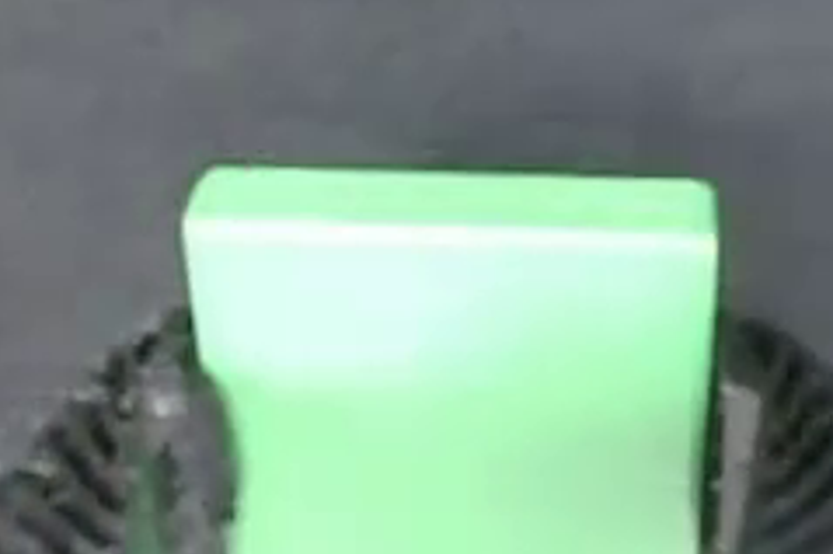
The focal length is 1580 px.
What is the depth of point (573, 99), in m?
0.134
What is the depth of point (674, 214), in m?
0.116
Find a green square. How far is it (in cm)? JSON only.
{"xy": [454, 402], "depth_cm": 12.1}
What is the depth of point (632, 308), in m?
0.116
